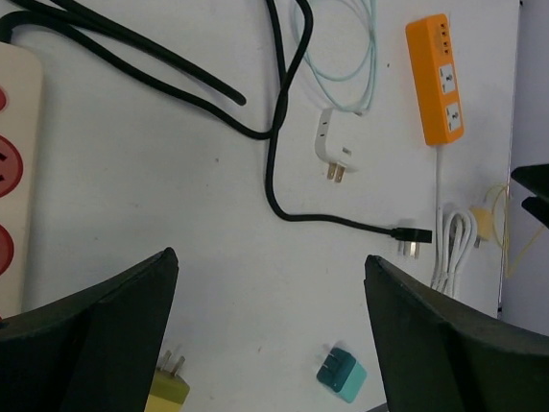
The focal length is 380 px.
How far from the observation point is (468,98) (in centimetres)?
57.6

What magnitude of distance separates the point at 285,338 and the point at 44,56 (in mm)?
302

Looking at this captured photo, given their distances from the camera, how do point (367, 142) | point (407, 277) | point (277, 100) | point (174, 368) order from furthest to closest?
point (367, 142), point (277, 100), point (174, 368), point (407, 277)

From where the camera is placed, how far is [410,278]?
0.111 meters

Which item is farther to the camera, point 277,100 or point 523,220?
point 523,220

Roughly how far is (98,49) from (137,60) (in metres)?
0.027

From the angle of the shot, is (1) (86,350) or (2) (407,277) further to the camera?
(2) (407,277)

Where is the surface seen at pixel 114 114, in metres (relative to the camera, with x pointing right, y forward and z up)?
(-0.111, 0.266, 0.064)

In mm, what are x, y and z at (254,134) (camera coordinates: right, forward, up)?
(-17, 332, 62)

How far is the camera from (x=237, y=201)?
12.96 inches

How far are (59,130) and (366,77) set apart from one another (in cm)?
31.9

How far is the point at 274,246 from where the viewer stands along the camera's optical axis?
35.6cm

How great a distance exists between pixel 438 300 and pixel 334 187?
311 millimetres

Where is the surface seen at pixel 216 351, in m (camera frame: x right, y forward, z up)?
(-0.050, 0.322, -0.126)

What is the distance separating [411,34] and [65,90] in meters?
0.400

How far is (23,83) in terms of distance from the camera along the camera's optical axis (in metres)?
0.207

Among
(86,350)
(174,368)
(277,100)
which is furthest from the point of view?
(277,100)

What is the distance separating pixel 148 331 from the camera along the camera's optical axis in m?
0.120

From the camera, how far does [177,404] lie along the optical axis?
273 millimetres

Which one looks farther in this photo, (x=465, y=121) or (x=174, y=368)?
(x=465, y=121)

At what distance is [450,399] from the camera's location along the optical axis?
72mm

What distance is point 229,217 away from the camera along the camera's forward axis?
0.325 m

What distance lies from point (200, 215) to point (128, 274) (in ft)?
0.631
